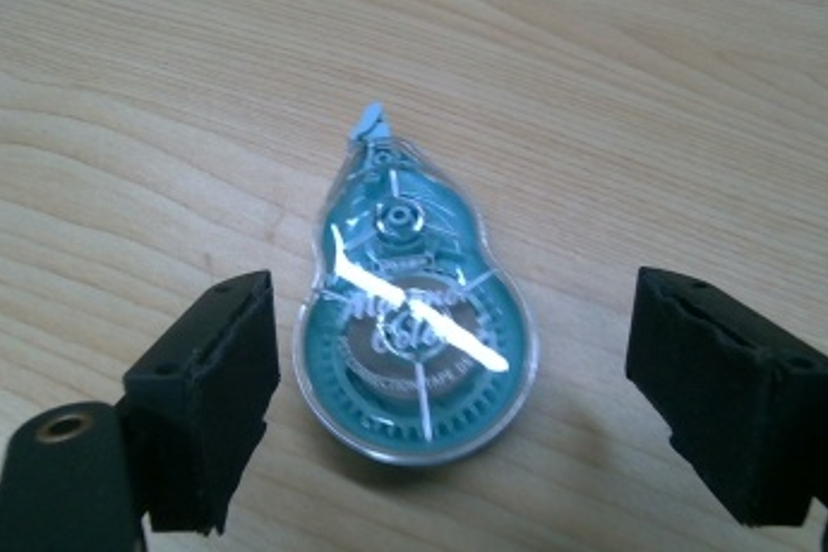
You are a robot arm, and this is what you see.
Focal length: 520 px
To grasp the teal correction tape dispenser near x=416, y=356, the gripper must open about 0.049 m.
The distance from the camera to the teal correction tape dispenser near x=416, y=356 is 0.107 m.
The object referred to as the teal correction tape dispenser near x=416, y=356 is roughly 0.068 m long.
